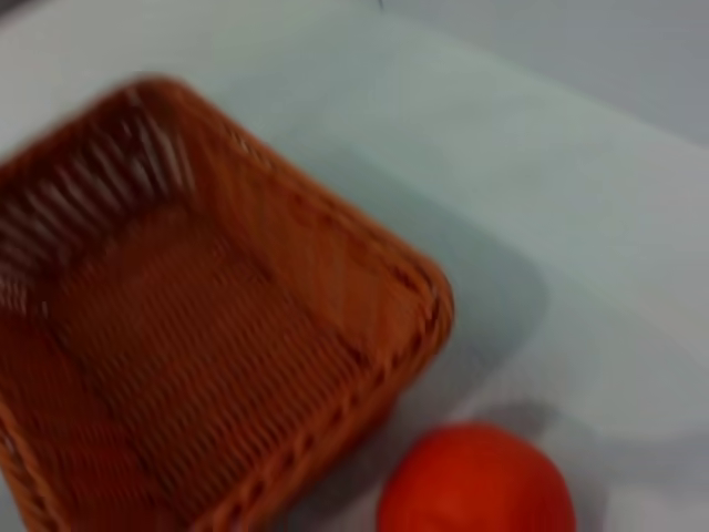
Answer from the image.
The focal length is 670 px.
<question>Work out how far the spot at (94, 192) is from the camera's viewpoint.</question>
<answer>approx. 0.453 m</answer>
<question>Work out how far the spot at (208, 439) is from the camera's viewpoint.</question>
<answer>approx. 0.377 m</answer>
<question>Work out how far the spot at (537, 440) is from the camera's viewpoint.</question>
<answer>approx. 0.360 m</answer>
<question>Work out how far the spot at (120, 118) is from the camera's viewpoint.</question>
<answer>approx. 0.436 m</answer>
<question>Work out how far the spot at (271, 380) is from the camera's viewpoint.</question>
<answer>approx. 0.393 m</answer>
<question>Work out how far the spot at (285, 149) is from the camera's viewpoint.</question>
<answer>approx. 0.503 m</answer>
